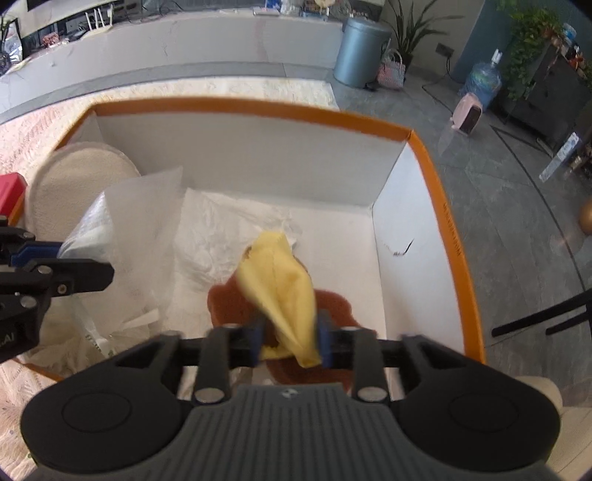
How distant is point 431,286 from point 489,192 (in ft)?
4.224

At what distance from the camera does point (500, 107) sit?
1.653 metres

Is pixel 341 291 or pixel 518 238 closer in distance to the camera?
pixel 341 291

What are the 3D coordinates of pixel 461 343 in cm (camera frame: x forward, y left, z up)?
(13.4, -9.8, -5.5)

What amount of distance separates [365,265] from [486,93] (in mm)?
2247

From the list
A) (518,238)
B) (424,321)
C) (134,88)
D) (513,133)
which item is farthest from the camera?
(513,133)

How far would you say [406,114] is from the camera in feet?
4.234

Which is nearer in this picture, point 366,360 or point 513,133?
point 366,360

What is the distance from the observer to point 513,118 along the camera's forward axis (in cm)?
170.4

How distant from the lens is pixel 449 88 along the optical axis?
170.5 cm

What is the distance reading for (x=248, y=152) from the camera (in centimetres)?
22.9

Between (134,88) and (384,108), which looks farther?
(384,108)

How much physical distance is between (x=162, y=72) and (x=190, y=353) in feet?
5.519

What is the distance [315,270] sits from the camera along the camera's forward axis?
24.8cm

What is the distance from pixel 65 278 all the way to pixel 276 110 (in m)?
0.183

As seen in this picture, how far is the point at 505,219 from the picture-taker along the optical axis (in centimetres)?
100.8

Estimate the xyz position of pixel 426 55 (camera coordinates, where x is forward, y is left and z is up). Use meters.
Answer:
(1.521, -1.001, 1.451)

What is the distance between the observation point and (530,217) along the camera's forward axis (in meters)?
1.071

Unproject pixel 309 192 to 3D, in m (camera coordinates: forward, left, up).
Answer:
(0.267, -0.017, 0.056)

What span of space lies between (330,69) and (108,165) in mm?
1656

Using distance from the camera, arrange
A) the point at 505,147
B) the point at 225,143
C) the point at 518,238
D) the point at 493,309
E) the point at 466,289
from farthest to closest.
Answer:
the point at 505,147 > the point at 518,238 > the point at 493,309 > the point at 225,143 > the point at 466,289

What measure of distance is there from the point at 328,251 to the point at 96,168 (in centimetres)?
21.7

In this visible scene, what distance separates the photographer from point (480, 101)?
61.69 inches
